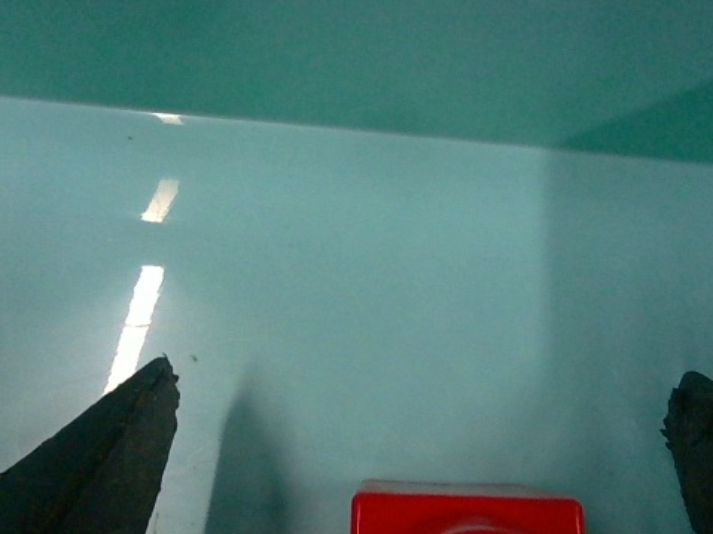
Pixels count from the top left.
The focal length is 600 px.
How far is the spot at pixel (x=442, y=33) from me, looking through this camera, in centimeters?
~10.4 centimeters.

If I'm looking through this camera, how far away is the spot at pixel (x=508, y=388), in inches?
~4.6 inches.

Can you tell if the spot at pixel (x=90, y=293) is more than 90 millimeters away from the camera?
Yes.

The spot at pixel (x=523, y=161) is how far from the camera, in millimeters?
~131 millimeters.

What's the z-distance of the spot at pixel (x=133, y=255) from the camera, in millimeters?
~129 millimeters.

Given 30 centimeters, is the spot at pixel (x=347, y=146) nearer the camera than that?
Yes.

